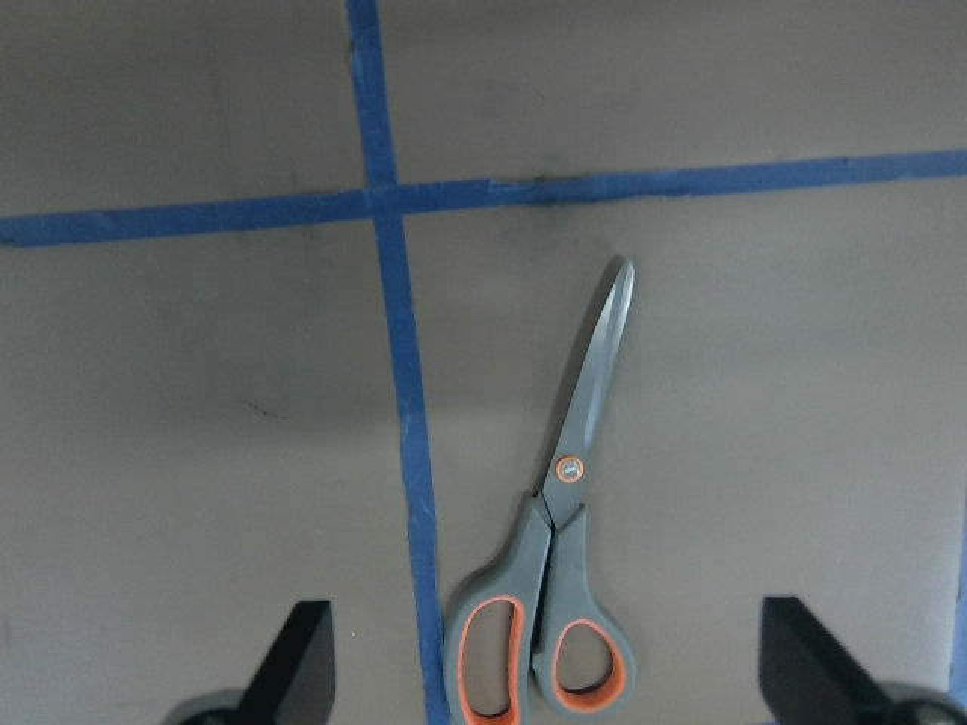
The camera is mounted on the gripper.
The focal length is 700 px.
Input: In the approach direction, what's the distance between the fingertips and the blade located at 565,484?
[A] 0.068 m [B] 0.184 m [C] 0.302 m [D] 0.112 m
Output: [D]
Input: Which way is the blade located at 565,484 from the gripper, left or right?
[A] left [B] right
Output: [B]
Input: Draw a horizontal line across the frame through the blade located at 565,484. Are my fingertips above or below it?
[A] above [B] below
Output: [B]
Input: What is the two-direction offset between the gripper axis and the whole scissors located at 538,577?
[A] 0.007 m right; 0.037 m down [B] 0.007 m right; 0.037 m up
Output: [A]
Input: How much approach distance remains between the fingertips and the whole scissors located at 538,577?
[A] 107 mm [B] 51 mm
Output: [A]
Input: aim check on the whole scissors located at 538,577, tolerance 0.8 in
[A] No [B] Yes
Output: [A]
